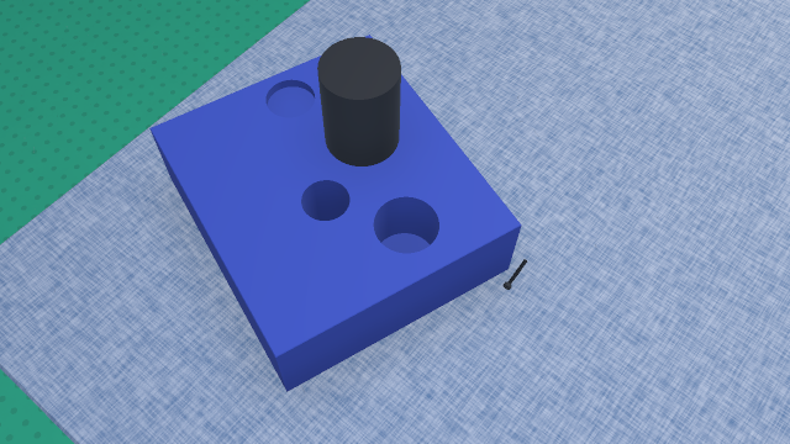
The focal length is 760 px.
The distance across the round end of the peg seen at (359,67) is 50 mm.
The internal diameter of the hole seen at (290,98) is 34 mm.
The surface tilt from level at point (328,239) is 0°.
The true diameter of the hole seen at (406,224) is 42 mm.
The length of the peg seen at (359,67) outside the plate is 67 mm.
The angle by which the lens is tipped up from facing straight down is 31°.
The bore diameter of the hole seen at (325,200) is 31 mm.
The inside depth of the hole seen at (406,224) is 46 mm.
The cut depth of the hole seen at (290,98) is 7 mm.
